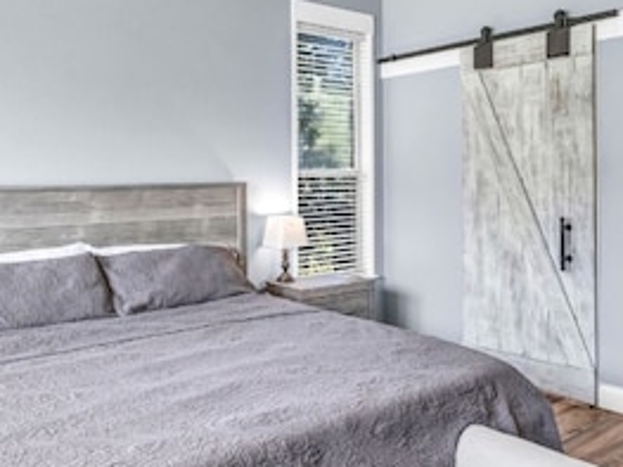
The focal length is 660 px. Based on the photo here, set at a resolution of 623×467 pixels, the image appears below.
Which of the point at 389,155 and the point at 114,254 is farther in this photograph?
the point at 389,155

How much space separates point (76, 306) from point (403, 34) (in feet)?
10.2

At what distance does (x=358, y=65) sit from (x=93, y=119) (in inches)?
85.0

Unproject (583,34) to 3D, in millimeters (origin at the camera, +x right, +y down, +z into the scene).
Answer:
(1572, -1155, 3681)

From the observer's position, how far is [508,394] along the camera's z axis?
2348mm

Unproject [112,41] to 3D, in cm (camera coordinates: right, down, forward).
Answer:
(-111, -109, 363)

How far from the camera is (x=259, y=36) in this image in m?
4.24

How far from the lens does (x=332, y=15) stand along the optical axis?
4.63 metres

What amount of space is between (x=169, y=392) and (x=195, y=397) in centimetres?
11

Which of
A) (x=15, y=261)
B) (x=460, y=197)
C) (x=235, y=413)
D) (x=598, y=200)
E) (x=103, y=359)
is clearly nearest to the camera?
(x=235, y=413)

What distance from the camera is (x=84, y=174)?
3.60 metres

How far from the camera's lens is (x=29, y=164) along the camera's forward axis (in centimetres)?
342

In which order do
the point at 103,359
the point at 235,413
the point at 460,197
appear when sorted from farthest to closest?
the point at 460,197, the point at 103,359, the point at 235,413

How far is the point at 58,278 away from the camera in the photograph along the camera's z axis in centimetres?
304

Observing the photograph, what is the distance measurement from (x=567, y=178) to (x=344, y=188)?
1.68 meters

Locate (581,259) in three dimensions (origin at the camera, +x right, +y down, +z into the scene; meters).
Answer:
(1.58, 0.14, 3.81)

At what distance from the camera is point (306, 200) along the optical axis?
468cm

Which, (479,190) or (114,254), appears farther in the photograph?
(479,190)

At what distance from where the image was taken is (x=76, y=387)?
2.18 m

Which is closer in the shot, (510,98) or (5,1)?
(5,1)

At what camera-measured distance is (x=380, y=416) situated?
1.99m

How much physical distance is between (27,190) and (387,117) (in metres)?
2.68

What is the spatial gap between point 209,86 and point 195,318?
5.35ft
